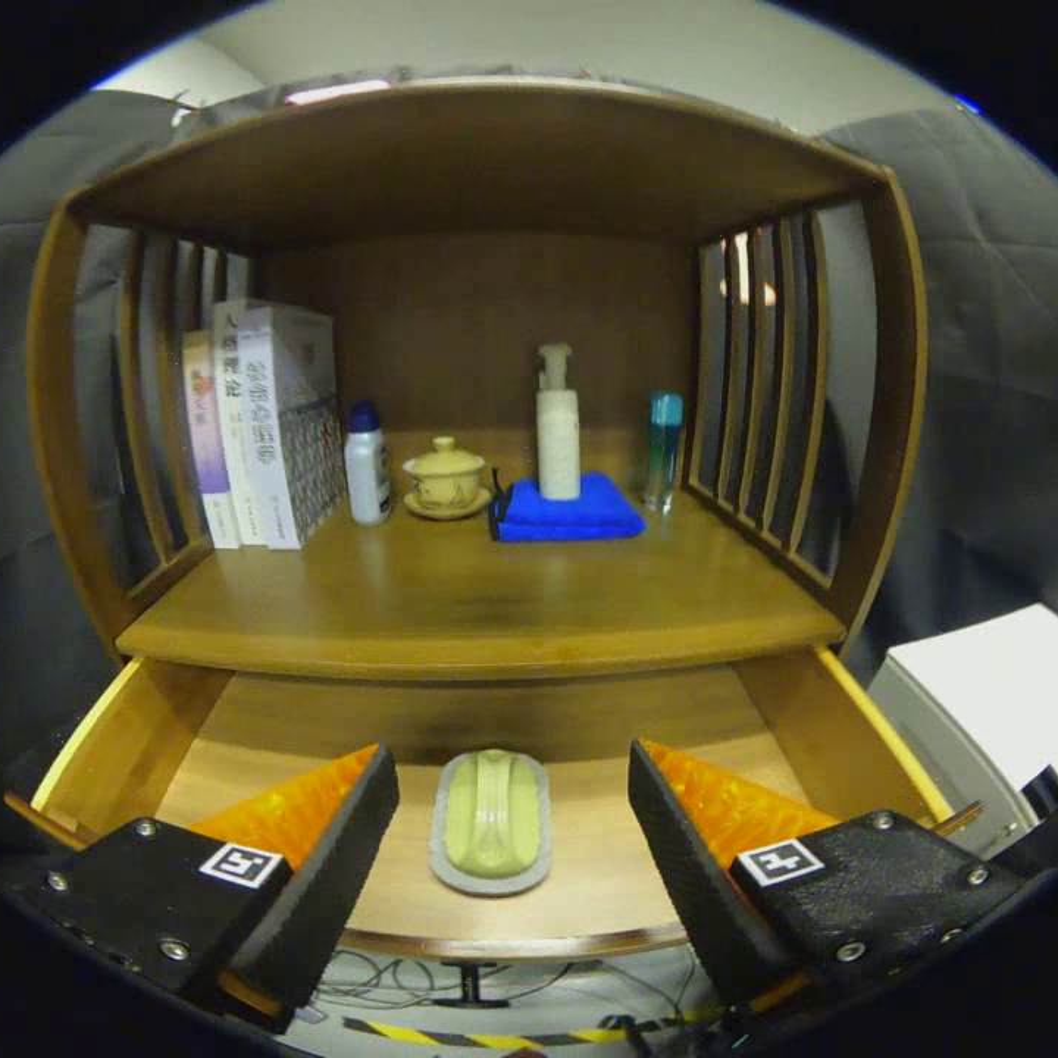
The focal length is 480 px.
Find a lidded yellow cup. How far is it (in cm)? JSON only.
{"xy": [448, 475], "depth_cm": 44.3}
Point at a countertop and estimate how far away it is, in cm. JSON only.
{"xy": [469, 609], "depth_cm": 32.5}
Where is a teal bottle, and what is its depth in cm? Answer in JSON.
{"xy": [663, 448], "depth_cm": 47.6}
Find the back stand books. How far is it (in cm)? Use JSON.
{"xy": [268, 428], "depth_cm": 36.1}
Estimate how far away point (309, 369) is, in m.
0.420
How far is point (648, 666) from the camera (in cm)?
27.1
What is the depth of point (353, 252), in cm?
43.7
